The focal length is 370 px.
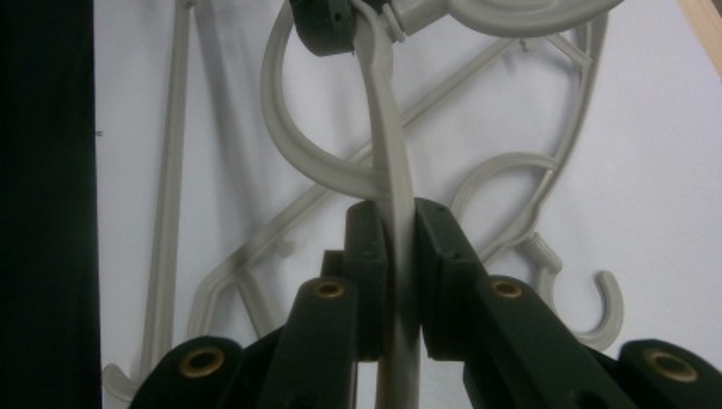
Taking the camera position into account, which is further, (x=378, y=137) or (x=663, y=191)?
(x=663, y=191)

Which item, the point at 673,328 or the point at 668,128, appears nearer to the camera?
the point at 673,328

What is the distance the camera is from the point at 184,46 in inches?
8.95

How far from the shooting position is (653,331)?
0.781ft

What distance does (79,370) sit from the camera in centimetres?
17.1

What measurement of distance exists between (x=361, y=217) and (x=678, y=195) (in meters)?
0.309

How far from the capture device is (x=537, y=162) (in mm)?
247

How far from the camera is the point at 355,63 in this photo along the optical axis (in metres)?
0.252

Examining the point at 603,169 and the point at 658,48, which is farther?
the point at 658,48

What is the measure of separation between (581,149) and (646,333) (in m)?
0.131

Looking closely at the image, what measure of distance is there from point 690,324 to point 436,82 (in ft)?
0.776

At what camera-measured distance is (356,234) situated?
0.083 metres

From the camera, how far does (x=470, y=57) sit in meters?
0.278

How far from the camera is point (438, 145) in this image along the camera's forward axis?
0.246 m

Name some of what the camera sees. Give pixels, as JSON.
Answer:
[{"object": "lifted grey hanger", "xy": [387, 128]}]

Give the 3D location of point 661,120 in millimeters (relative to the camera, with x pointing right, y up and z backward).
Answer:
(249, 70, -304)

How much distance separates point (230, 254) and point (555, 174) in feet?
0.700

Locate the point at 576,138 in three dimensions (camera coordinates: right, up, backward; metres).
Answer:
(0.154, 0.047, -0.262)
